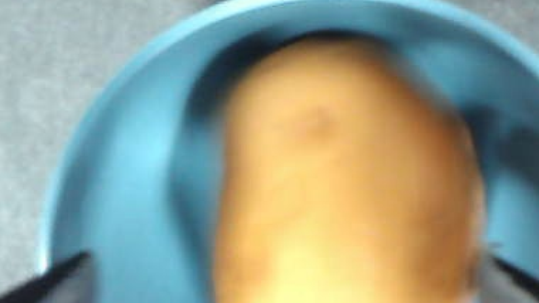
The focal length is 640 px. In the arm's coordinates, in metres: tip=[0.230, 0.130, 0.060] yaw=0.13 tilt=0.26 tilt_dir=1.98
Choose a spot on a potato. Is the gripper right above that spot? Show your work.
Potato: at (343, 251)
Where the gripper would land: (294, 265)
Offset right in the picture ≈ 0.011 m
Offset up in the picture ≈ 0.007 m
Picture right, in the arm's axes = (cos(yaw), sin(yaw)) = (cos(0.13), sin(0.13)) = (0.992, 0.130)
Picture up, in the arm's axes = (-sin(yaw), cos(yaw)) = (-0.130, 0.992)
Move = offset right × picture right + offset up × picture up = 0.011 × (0.992, 0.130) + 0.007 × (-0.130, 0.992) = (0.010, 0.008) m
Target = tip + move = (0.230, 0.130) + (0.010, 0.008) = (0.240, 0.138) m
Length of the move = √(0.010² + 0.008²) = 0.013 m
Lined up (within 0.02 m)? 0.013 < 0.02, so yes
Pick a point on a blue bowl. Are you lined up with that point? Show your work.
Blue bowl: at (135, 215)
Where the gripper would land: (294, 265)
Offset right in the picture ≈ -0.041 m
Offset up in the picture ≈ 0.003 m
Picture right, in the arm's axes = (cos(yaw), sin(yaw)) = (cos(0.13), sin(0.13)) = (0.992, 0.130)
Picture up, in the arm's axes = (-sin(yaw), cos(yaw)) = (-0.130, 0.992)
Move = offset right × picture right + offset up × picture up = -0.041 × (0.992, 0.130) + 0.003 × (-0.130, 0.992) = (-0.041, -0.002) m
Target = tip + move = (0.230, 0.130) + (-0.041, -0.002) = (0.189, 0.128) m
Length of the move = √((-0.041)² + (-0.002)²) = 0.041 m
Lined up (within 0.02 m)? 0.041 ≥ 0.02, so no
